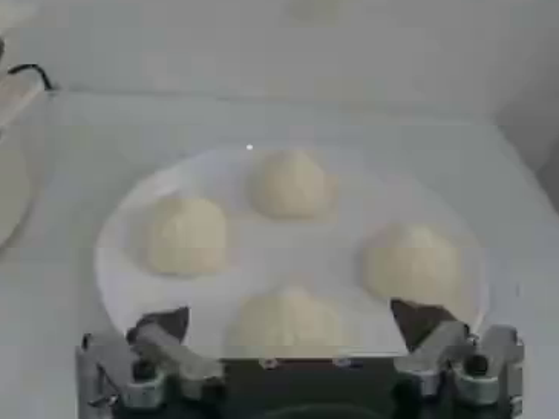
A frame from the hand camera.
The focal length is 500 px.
Point <299, 390> has a depth from the camera of 12.2 cm.
Comparing how far point <523, 292> and point <172, 17> are from the camera, the nearer is point <523, 292>.
Of the two, point <22, 288> and point <549, 378>, the one nearest the camera is point <549, 378>.
From the lens, point <394, 334> is about 36.1 cm away.
The straight-line distance between point <22, 288> and point <172, 17> is 38.1 cm.
The estimated distance from point <523, 292> to point <467, 271> is 4.4 cm.
The direct distance between point <299, 390> and point <394, 334> works out to 25.6 cm.
Point <467, 271> sits 40.2 cm from the camera.
